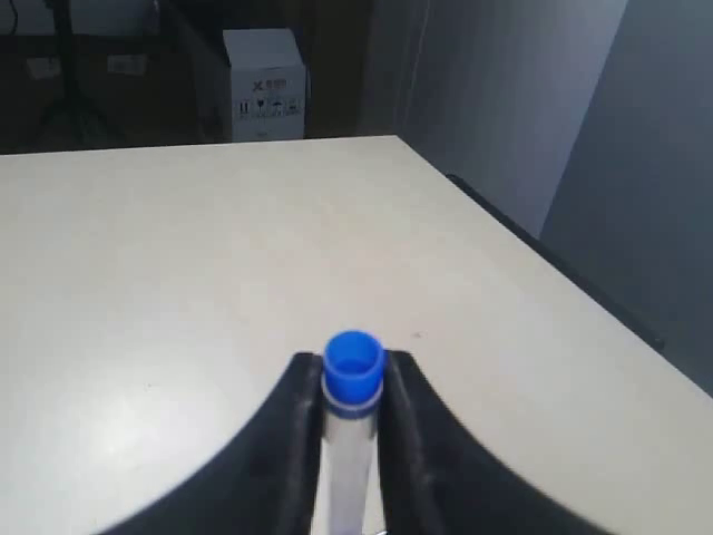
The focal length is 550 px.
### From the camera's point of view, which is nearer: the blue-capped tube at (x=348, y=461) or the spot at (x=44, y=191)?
The blue-capped tube at (x=348, y=461) is closer to the camera.

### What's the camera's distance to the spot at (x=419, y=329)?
46.7 cm or so.

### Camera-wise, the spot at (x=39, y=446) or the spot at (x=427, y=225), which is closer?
The spot at (x=39, y=446) is closest.

